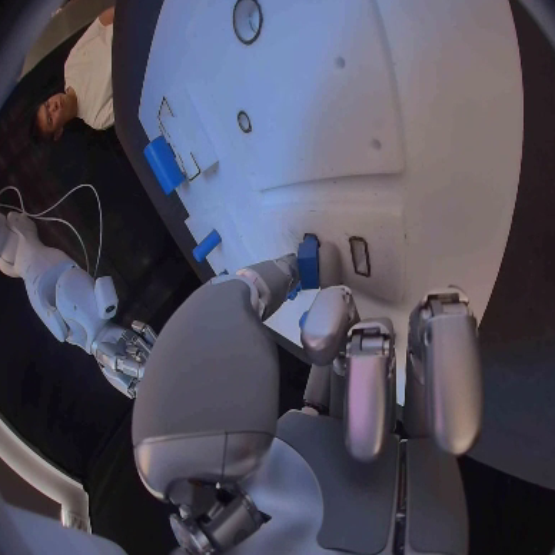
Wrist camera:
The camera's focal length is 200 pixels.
Input: What's the depth of the spot at [216, 92] in this frame?
Options: 21 cm | 64 cm | 12 cm | 36 cm
Output: 12 cm
Input: Guess how far the spot at [372, 130] is from the lens.
Options: 7 cm | 4 cm | 2 cm
Output: 7 cm
Input: Estimate depth: the spot at [371, 178].
Options: 61 cm | 17 cm | 32 cm | 9 cm
Output: 9 cm
Input: Work out how much farther the spot at [169, 199] lies from the camera than the spot at [160, 172] does.
Options: 4 cm | 31 cm | 16 cm | 8 cm
Output: 16 cm
Input: What distance separates the spot at [176, 123] from the camera?
Options: 15 cm | 44 cm | 25 cm | 77 cm
Output: 15 cm
Input: how far away is the spot at [315, 160] from the camera in this shot
Options: 2 cm | 5 cm | 10 cm | 21 cm
Output: 10 cm
